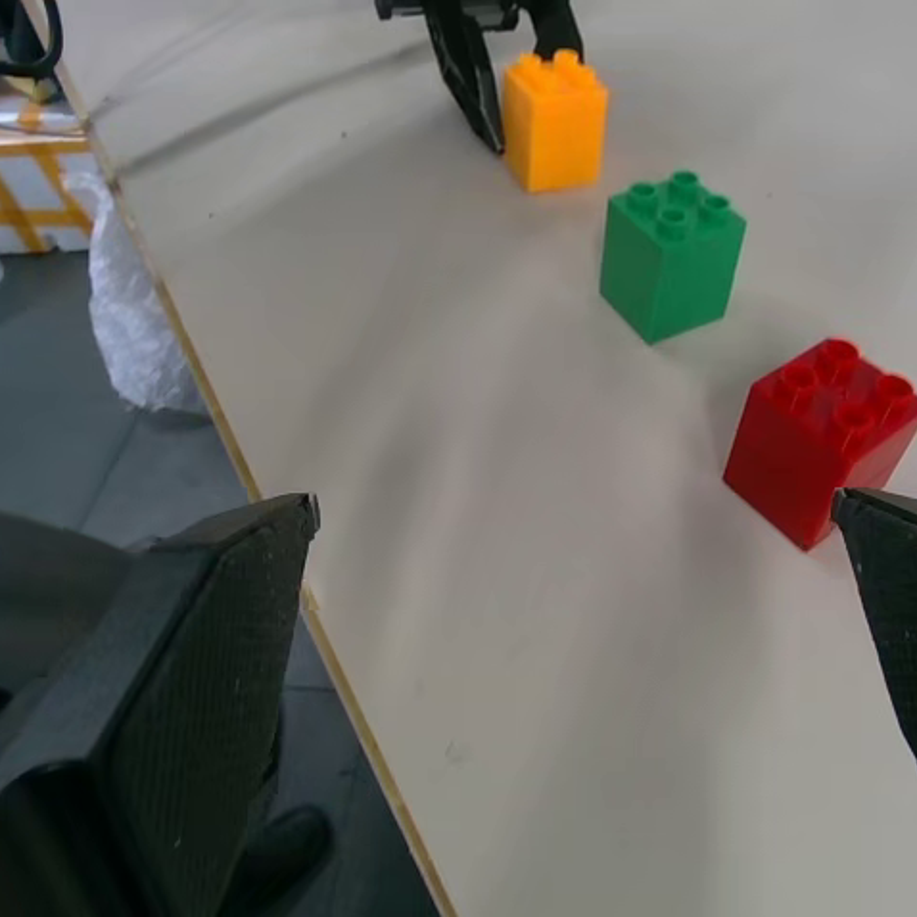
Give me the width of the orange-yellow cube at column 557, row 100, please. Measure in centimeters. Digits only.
4.0
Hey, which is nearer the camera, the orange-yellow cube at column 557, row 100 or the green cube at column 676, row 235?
green cube
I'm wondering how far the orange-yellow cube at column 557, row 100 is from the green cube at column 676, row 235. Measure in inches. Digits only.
3.5
